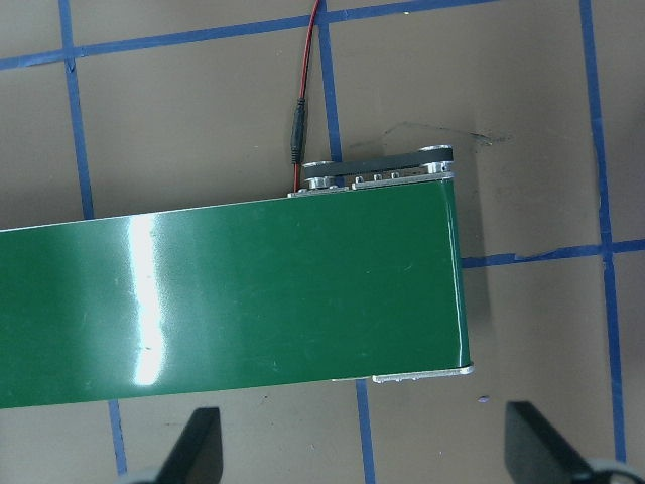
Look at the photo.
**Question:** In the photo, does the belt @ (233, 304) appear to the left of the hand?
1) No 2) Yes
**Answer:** 2

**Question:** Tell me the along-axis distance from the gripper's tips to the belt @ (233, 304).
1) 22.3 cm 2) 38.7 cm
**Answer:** 1

